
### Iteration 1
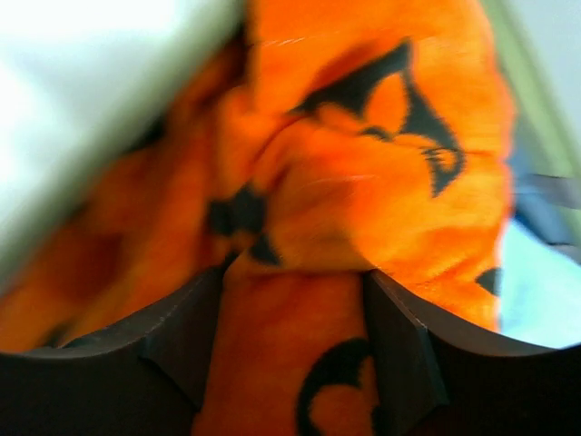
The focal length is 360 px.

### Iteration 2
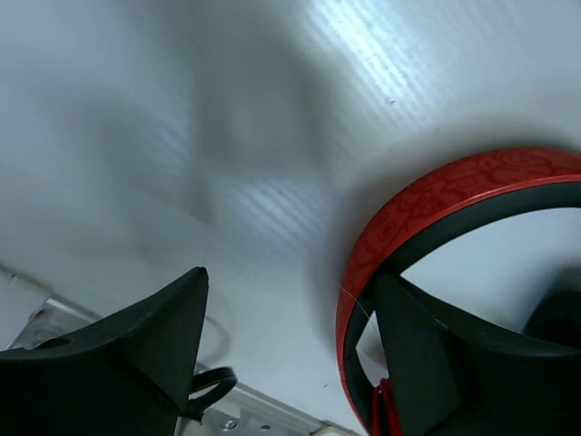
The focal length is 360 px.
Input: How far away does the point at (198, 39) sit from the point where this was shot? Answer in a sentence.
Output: The point at (198, 39) sits about 12.2 centimetres away.
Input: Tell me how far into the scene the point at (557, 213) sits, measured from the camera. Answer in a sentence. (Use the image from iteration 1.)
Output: It's about 22.8 centimetres away.
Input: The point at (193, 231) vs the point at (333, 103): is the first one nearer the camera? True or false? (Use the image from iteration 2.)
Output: false
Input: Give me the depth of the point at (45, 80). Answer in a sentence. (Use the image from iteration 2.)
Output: The point at (45, 80) sits about 12.6 centimetres away.
